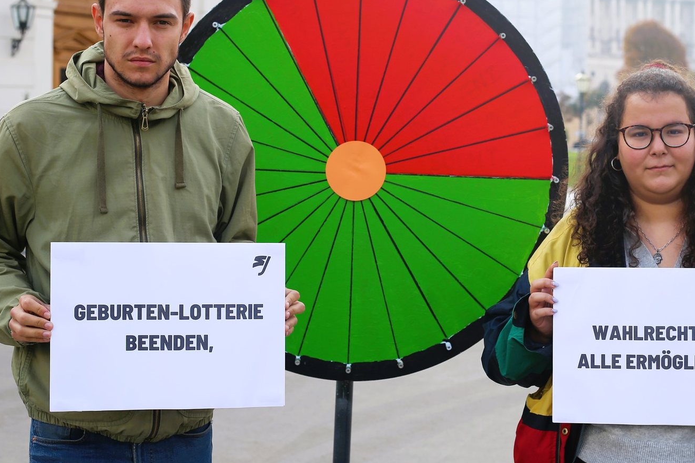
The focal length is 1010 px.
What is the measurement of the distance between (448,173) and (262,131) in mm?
502

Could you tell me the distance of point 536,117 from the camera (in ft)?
8.57

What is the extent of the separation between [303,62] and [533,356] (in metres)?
1.05

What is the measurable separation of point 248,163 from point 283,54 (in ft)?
1.91

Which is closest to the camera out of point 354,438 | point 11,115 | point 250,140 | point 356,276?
point 11,115

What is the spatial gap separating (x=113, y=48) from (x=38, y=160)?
9.9 inches

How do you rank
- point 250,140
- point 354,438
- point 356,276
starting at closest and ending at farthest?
point 250,140
point 356,276
point 354,438

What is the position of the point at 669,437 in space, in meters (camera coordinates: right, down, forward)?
(0.63, 0.40, 1.95)

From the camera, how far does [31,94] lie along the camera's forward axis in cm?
1467

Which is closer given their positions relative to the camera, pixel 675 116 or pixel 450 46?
pixel 675 116

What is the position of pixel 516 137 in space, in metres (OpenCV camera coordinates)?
(0.45, -0.25, 2.63)

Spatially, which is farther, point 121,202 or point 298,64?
point 298,64

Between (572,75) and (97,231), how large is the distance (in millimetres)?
77470

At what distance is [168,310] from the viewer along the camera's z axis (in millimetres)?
1976

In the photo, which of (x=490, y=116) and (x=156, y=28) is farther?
(x=490, y=116)

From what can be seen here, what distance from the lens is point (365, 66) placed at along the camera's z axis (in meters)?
2.61

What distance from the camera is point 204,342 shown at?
199 cm

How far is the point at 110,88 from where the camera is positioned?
1.95 metres

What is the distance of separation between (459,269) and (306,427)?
7.95 ft

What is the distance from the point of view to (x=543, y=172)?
2.62 meters

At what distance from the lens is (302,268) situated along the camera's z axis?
267 centimetres

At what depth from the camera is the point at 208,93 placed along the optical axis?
85.5 inches

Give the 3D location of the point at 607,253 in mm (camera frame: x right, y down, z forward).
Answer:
(521, 45, 1991)
